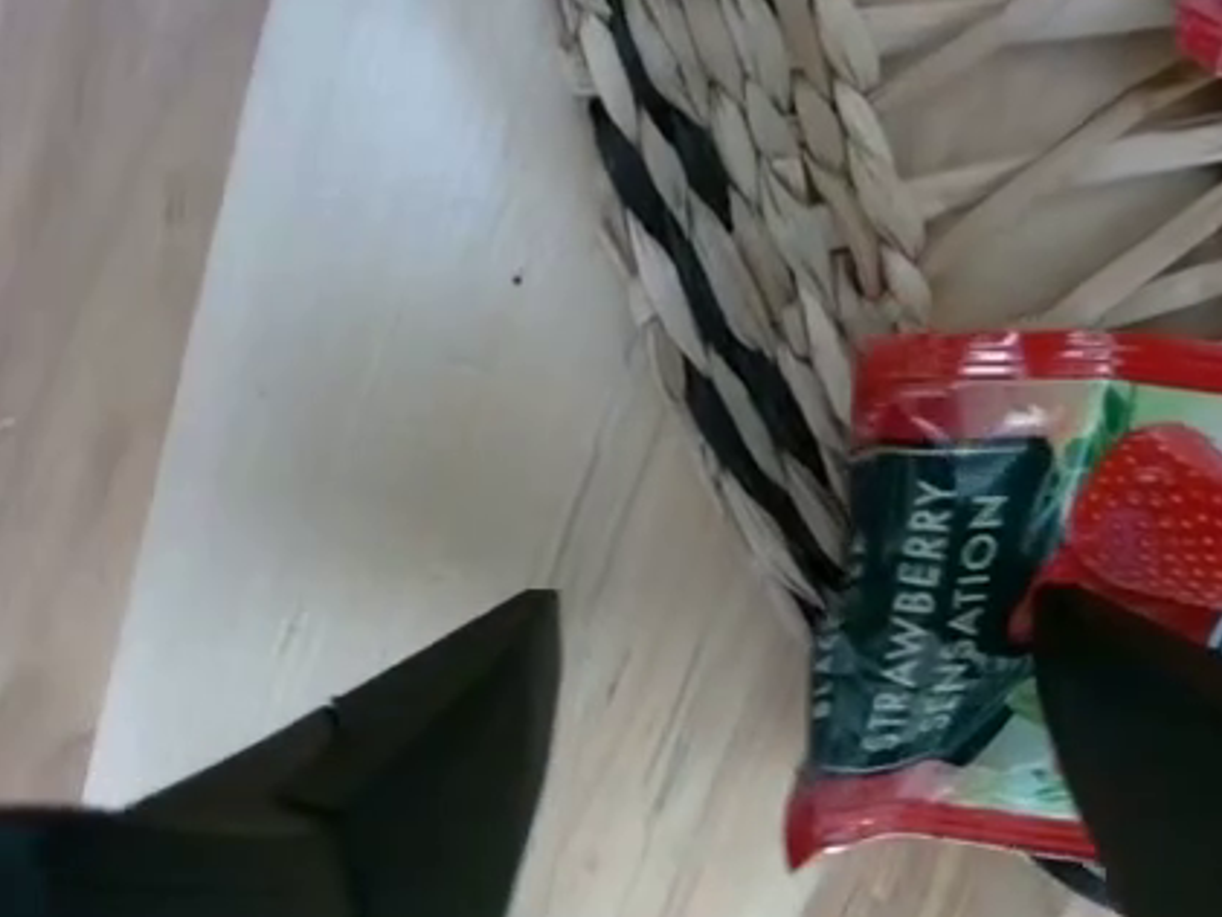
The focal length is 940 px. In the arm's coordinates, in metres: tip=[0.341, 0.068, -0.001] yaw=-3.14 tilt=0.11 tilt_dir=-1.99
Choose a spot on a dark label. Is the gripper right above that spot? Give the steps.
Dark label: at (921, 665)
Where the gripper would land: (803, 636)
Offset right in the image ≈ 0.013 m
Offset up in the image ≈ -0.002 m
Image right, in the arm's axes = (cos(yaw), sin(yaw)) = (cos(-3.14), sin(-3.14)) = (-1.000, -0.002)
Image up, in the arm's axes = (-sin(yaw), cos(yaw)) = (0.002, -1.000)
Move = offset right · image right + offset up · image up = 0.013 · (-1.000, -0.002) + (-0.002) · (0.002, -1.000) = (-0.013, 0.002) m
Goal = tip + move = (0.341, 0.068) + (-0.013, 0.002) = (0.328, 0.070) m
Length of the move = √((-0.013)² + 0.002²) = 0.013 m
Lined up (within 0.02 m)? 0.013 < 0.02, so yes
